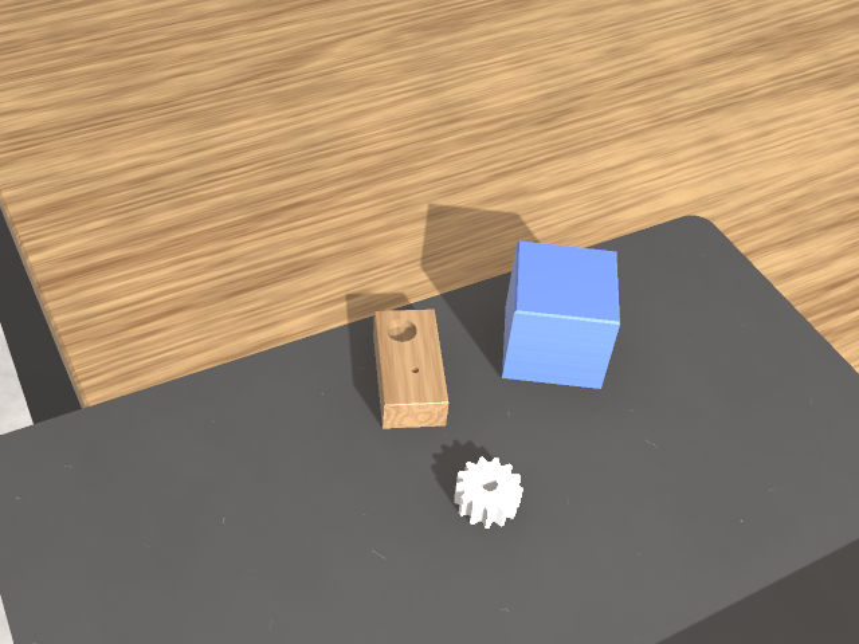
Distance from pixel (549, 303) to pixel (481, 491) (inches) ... 4.1
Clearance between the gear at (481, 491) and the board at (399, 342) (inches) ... 1.3
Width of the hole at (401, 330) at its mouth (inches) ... 0.7
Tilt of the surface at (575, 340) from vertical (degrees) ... 0
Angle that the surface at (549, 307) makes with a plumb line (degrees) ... 88
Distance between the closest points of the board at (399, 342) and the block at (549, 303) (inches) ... 1.4
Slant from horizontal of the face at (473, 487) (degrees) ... 0
